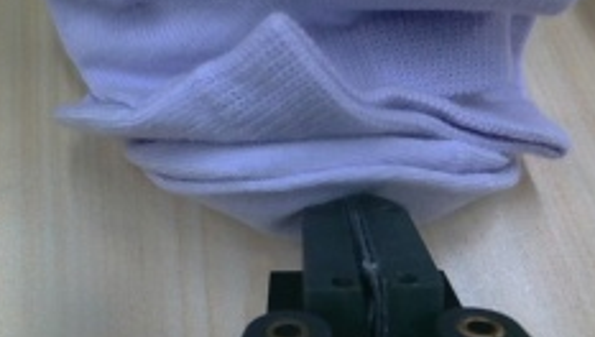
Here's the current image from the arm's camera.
For the cloth at x=297, y=70 versus the surface at x=578, y=185, the deeper object is the surface at x=578, y=185.
From where the picture was taken, the surface at x=443, y=90 is about 3.8 inches away.
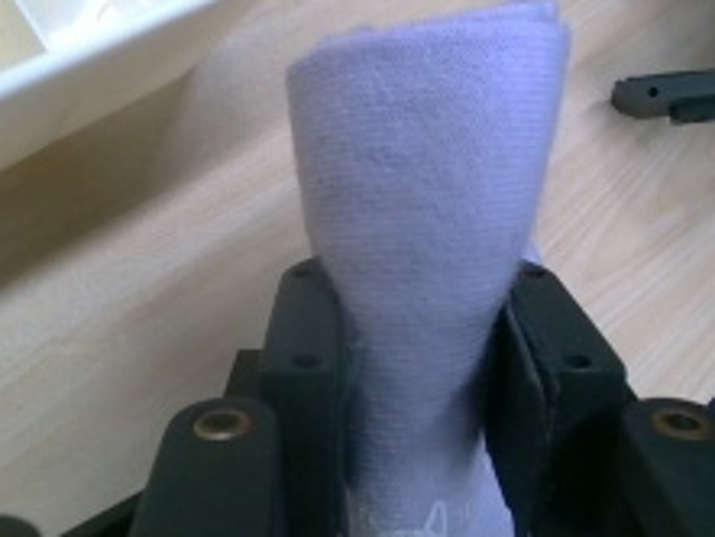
For the surface at x=671, y=192 versus the surface at x=406, y=95, the deeper object is the surface at x=671, y=192.
From where the picture was taken, the folded lilac cloth at x=435, y=205 is about 3.2 inches away.
